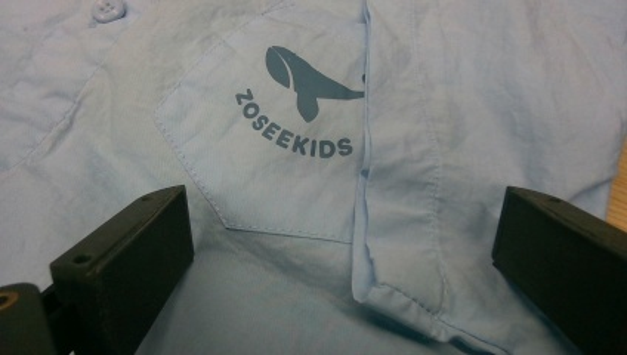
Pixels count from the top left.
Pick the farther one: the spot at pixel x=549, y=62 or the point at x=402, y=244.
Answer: the spot at pixel x=549, y=62
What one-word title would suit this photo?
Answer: Shirt
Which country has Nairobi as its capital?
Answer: Kenya
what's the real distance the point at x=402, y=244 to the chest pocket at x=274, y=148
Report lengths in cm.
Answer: 5.3cm
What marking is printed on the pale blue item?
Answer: It has a dark whale printed above the curved word ZOSEEKIDS.
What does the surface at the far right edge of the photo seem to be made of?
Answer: Wood, or something wood-like
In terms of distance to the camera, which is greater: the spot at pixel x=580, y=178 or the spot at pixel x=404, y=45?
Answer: the spot at pixel x=404, y=45
